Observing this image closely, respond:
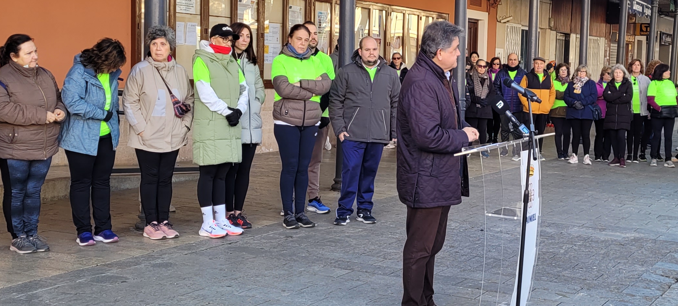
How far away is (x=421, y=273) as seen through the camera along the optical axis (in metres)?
5.14

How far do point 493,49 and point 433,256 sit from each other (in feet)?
51.5

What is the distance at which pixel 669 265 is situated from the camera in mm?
6940

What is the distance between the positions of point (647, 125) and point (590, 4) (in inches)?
413

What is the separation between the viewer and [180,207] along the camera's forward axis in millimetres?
9220

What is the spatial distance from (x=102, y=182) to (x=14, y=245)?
0.79 metres

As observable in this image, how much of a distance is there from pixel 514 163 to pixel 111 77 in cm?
367

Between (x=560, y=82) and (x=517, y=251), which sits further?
(x=560, y=82)

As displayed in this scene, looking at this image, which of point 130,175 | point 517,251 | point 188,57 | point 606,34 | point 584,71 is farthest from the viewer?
point 606,34

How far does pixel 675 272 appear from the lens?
6708 millimetres

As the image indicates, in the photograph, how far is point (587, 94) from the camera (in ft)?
47.1

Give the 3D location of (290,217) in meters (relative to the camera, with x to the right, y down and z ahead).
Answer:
(-0.42, 0.57, 8.28)

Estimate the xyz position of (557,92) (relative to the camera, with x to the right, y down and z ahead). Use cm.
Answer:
(366, -101, 1515)

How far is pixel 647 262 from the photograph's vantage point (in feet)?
23.0

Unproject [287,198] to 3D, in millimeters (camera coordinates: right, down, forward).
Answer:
(-444, 405, 8266)

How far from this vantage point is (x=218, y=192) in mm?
7764

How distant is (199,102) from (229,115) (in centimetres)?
27

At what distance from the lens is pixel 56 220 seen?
8.32 meters

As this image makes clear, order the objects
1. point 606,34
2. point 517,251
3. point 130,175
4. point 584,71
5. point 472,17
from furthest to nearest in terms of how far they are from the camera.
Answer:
point 606,34
point 472,17
point 584,71
point 130,175
point 517,251

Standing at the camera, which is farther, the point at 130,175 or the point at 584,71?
the point at 584,71

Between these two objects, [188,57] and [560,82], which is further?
[560,82]

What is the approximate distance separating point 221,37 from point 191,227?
1692 mm

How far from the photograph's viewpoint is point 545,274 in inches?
259
